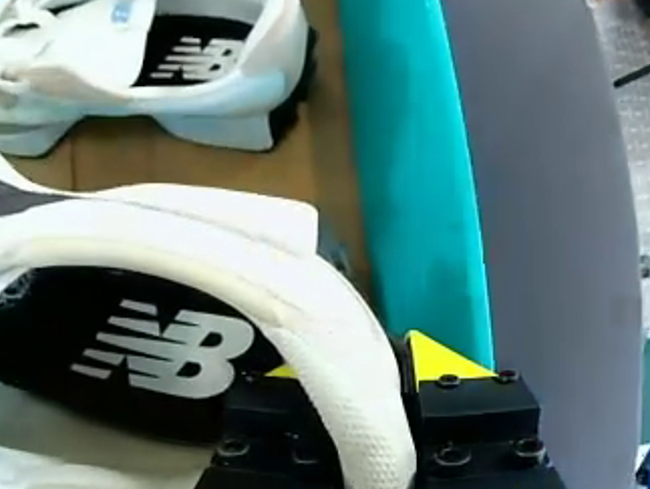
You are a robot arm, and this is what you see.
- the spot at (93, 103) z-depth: 7.0 inches
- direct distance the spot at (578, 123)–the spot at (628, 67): 62.3 inches
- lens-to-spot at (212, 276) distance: 2.9 inches
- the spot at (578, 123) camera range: 14.1 inches
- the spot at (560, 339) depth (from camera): 13.8 inches
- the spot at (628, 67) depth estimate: 53.8 inches
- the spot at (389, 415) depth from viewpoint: 3.0 inches
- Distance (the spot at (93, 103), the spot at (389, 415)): 7.4 inches
